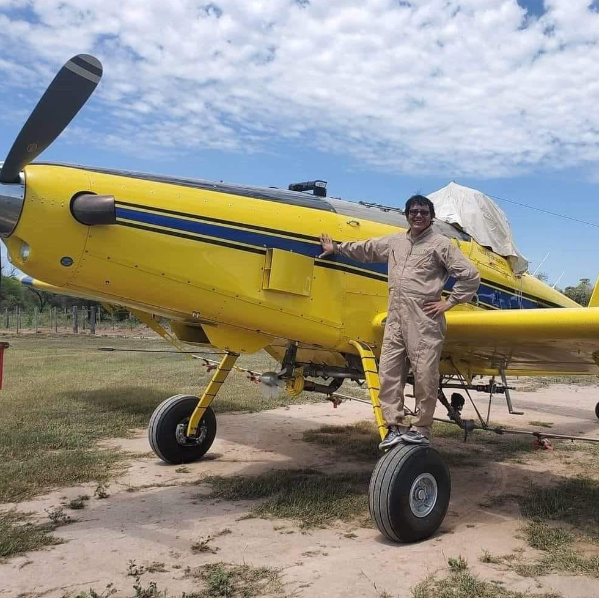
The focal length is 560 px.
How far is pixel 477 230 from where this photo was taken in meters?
6.31

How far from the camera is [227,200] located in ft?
15.2

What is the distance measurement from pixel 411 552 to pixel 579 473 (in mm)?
3460

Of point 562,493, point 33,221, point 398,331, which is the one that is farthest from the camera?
point 562,493

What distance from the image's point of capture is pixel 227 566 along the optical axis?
3638mm

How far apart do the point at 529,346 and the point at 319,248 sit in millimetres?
2245

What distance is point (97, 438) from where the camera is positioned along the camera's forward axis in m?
7.53

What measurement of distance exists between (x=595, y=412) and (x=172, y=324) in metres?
8.67

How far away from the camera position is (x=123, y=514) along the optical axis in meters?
4.66

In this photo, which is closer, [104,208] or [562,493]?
[104,208]

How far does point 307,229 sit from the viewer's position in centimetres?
491

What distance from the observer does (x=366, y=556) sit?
12.6 feet

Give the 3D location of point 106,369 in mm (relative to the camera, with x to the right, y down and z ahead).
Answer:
(-5453, 1972, 15916)

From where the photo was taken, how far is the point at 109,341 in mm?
27472

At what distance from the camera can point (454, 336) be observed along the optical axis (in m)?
5.05

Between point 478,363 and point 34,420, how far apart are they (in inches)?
250

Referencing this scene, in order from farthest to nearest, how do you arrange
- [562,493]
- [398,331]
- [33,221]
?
[562,493], [398,331], [33,221]

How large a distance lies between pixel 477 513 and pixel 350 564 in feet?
5.75

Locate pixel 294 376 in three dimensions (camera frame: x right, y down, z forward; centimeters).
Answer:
(-5, 79, 570)

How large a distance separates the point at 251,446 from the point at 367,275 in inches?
131

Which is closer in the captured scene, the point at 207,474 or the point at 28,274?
the point at 28,274

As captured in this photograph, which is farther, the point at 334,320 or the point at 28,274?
the point at 334,320

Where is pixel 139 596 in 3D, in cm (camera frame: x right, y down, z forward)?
(-89, 166, 317)
